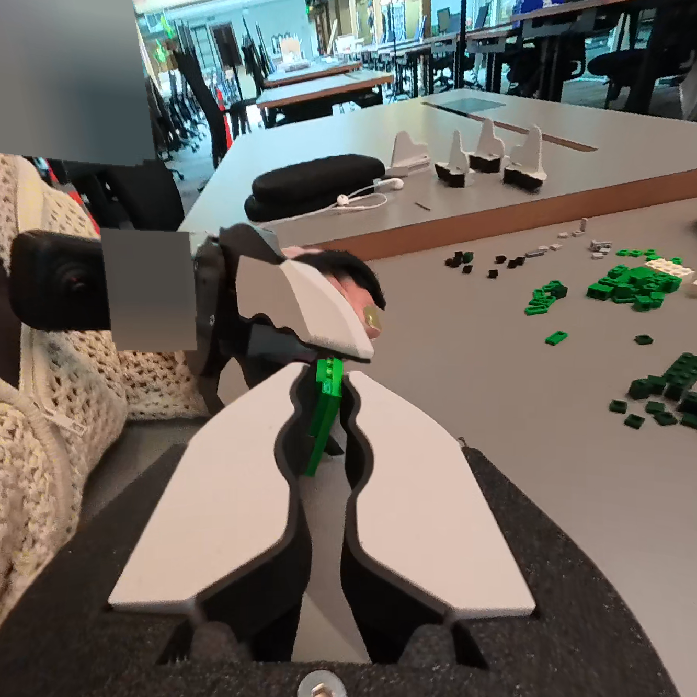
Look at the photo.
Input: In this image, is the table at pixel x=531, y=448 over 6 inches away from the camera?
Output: Yep
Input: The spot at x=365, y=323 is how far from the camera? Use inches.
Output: The spot at x=365, y=323 sits about 7.5 inches away.
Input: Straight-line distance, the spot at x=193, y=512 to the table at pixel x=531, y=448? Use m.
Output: They're about 0.219 meters apart.
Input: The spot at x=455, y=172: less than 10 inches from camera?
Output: Nope
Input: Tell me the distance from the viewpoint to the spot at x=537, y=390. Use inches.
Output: I'd say 11.2 inches.
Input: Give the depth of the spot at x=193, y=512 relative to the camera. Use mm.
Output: Roughly 72 millimeters from the viewpoint.
